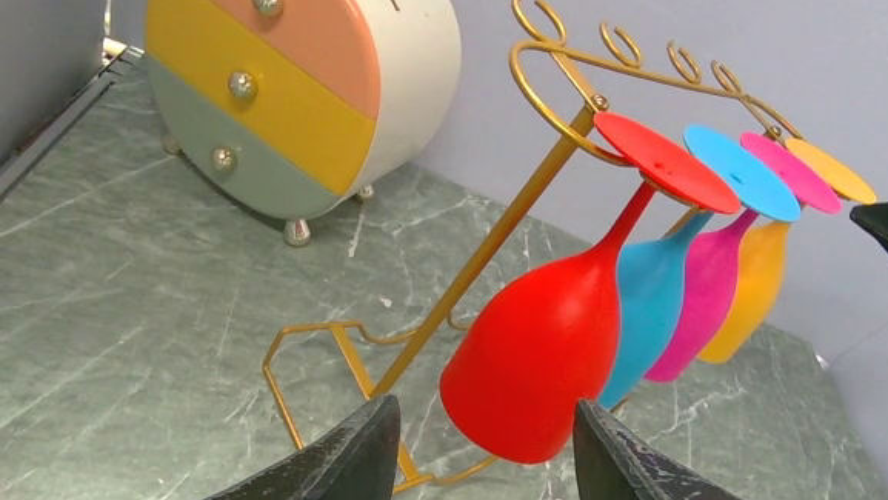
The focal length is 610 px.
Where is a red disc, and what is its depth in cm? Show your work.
Location: (657, 157)
Endpoints: (601, 113), (729, 213)
Span in the image = √((729 - 601)² + (213 - 113)²) = 162 px
Physical span ≈ 7.2 cm
Distance = focal length · physical span / span in the image = 610 · 7.2 / 162 = 27.1 cm
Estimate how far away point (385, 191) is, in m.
0.734
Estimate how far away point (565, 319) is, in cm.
28.7
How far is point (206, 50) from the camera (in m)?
0.499
